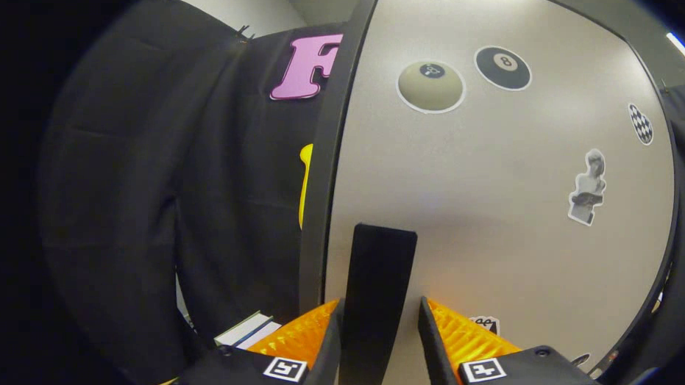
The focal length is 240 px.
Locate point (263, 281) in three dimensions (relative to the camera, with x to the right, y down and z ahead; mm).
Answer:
(-239, 282, 625)

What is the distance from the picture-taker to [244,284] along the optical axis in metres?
0.639

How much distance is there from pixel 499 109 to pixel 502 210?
79 millimetres

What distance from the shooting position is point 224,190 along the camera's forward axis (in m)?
0.685

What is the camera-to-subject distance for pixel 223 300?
0.652 metres

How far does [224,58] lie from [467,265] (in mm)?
1143

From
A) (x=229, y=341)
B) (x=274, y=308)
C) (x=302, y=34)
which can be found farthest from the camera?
(x=302, y=34)

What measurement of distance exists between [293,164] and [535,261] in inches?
23.71

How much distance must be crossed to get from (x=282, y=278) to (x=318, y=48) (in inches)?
32.13

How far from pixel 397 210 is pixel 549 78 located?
0.578 ft

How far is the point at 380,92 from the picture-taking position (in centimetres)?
14.4

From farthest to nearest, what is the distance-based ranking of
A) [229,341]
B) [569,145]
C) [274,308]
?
1. [274,308]
2. [229,341]
3. [569,145]

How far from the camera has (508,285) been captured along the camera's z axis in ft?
0.414

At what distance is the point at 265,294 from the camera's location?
62.0 cm

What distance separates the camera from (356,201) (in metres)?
0.151

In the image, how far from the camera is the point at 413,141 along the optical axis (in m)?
0.143

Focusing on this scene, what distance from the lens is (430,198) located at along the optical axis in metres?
0.142

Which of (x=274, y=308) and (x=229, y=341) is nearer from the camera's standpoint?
(x=229, y=341)

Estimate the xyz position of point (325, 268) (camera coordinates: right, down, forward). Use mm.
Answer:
(-13, 57, 151)

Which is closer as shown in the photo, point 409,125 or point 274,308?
point 409,125

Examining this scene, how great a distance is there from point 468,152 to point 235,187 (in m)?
0.676

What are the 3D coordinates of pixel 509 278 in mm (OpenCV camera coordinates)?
(112, 68, 127)
